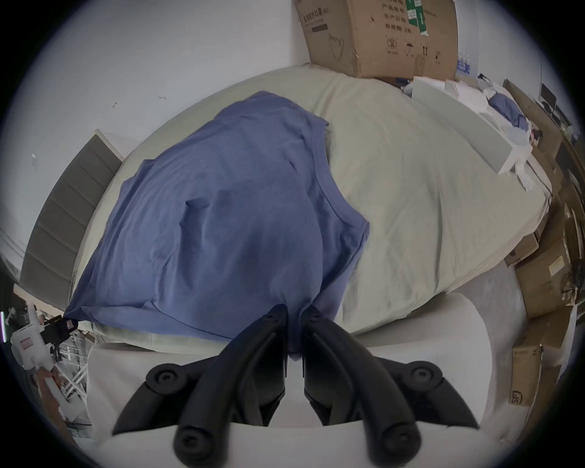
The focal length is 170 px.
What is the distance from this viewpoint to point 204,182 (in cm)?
24.2

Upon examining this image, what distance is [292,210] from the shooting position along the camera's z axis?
16.5 centimetres

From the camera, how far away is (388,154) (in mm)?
193

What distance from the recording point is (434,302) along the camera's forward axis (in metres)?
0.12

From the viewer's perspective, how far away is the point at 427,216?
145mm

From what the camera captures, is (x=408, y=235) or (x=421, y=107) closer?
(x=408, y=235)

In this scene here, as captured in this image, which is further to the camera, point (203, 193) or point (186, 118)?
point (186, 118)

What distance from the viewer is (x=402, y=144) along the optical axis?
0.646 ft

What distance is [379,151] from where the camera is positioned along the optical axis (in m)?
0.20

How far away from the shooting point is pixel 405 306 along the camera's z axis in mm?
119

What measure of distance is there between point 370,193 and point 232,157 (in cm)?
21.2

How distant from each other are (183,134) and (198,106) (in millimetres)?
394

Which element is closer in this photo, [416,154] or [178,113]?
[416,154]

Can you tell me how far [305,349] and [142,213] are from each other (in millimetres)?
378

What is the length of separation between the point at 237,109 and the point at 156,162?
25.8cm

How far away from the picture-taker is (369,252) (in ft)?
0.48

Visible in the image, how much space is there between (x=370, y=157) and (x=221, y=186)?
20.5 centimetres

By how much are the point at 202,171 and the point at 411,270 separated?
1.050ft

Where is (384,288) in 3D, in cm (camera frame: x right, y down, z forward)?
(7.8, 4.6, 12.9)

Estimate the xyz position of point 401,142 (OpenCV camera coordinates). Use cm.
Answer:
(16.0, -13.6, 19.9)

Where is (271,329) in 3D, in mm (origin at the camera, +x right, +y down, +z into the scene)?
(-10, 46, 76)

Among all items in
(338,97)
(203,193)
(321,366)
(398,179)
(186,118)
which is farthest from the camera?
(186,118)

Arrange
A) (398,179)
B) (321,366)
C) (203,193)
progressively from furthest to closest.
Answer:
(203,193)
(398,179)
(321,366)
